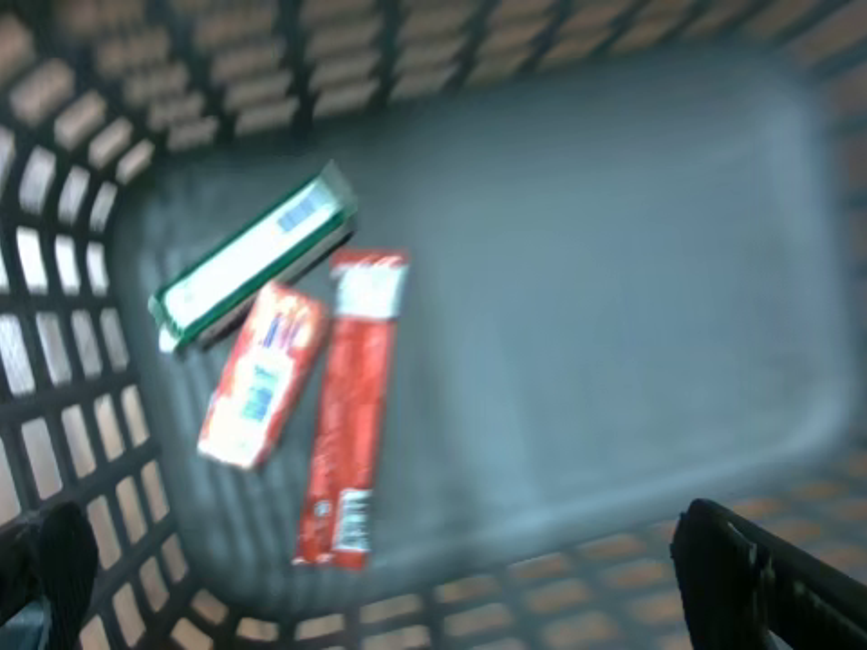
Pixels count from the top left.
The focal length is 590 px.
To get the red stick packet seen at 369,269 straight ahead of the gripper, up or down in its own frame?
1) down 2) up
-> 1
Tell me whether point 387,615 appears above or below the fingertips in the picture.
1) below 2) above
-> 1
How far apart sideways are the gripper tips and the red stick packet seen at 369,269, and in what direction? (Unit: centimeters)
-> left by 0.9 centimeters
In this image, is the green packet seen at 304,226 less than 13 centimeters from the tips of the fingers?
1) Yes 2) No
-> 2
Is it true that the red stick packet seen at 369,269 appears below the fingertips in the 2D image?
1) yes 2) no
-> 2
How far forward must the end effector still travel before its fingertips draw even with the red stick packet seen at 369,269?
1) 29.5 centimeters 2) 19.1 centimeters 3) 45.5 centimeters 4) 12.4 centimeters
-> 2
